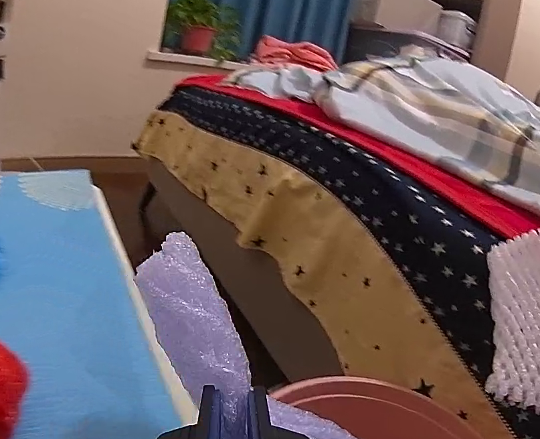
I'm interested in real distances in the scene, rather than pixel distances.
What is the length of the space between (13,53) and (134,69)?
46.7cm

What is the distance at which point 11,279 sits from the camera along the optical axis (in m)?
0.295

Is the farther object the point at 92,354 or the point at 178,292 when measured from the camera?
the point at 92,354

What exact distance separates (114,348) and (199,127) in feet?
2.210

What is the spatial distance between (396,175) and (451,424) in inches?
9.84

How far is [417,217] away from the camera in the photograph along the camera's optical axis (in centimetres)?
36.2

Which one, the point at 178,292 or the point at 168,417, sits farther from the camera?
the point at 168,417

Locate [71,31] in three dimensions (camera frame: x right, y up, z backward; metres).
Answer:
(-0.677, 0.709, -1.253)

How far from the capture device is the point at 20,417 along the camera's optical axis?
0.597 ft

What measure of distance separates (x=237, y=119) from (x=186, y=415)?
1.925 ft

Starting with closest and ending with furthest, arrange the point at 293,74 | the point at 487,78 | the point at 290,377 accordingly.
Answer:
the point at 290,377 < the point at 487,78 < the point at 293,74

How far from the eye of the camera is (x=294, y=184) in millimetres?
539

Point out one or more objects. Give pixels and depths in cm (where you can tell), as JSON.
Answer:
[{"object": "blue table", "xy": [75, 341], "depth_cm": 24.8}, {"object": "purple foam net", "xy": [199, 328]}]

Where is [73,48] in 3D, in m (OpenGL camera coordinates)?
(-0.678, 0.648, -1.284)

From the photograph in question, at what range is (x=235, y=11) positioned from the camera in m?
1.846

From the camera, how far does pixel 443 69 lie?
2.198ft

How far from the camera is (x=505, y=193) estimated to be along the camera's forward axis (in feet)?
1.283

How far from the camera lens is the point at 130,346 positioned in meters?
0.252
